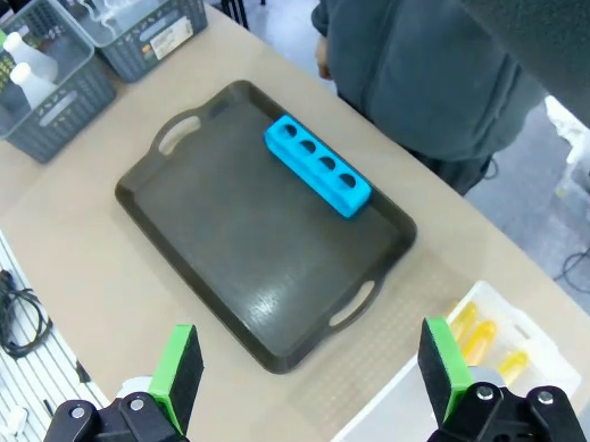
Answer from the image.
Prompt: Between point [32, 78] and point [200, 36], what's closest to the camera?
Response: Point [32, 78].

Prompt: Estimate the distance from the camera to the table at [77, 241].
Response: 24.4 inches.

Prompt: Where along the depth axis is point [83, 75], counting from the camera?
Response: 23.5 inches.

